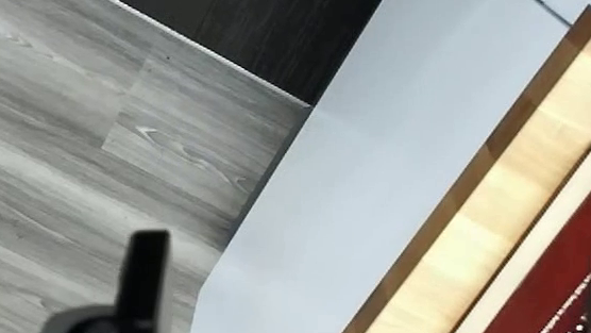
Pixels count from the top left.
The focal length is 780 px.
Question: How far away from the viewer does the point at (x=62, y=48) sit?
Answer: 4.6ft

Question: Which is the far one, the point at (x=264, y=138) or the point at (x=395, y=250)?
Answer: the point at (x=264, y=138)

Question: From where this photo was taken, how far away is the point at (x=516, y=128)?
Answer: 1.7ft

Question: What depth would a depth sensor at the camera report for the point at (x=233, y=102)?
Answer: 4.7ft

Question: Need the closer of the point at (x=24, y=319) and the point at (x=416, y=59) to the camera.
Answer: the point at (x=416, y=59)

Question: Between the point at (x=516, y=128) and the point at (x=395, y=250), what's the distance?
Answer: 0.5ft

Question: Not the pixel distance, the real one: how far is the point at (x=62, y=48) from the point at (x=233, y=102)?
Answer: 1.1ft

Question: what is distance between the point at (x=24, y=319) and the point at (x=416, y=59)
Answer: 3.8ft

